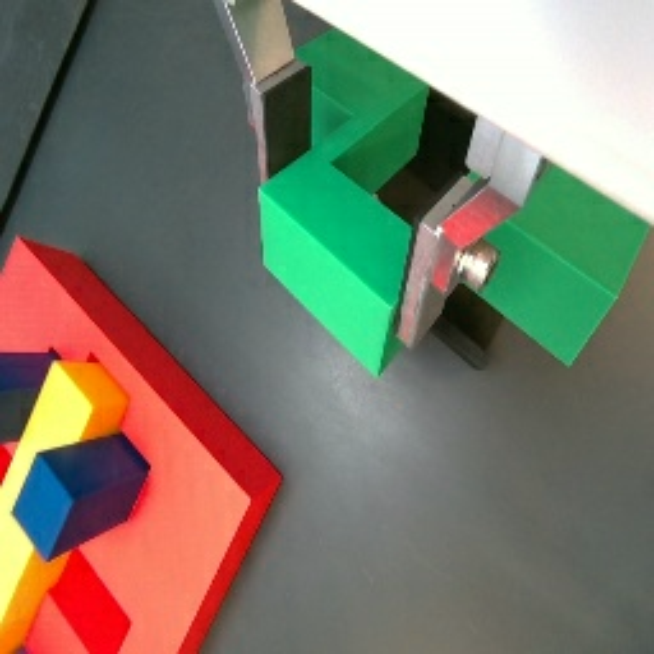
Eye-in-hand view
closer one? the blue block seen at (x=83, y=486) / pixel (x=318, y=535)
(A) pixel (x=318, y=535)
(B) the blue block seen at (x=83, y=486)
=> B
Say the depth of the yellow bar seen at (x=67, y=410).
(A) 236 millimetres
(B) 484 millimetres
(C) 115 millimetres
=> A
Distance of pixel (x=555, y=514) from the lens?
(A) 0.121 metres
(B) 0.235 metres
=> B
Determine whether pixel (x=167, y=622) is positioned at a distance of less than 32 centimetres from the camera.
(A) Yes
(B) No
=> A
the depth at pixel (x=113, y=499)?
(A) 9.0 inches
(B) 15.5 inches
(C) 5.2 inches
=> A
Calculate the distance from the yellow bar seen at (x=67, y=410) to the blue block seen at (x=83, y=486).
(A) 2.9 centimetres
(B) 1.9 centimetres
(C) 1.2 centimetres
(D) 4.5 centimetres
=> D
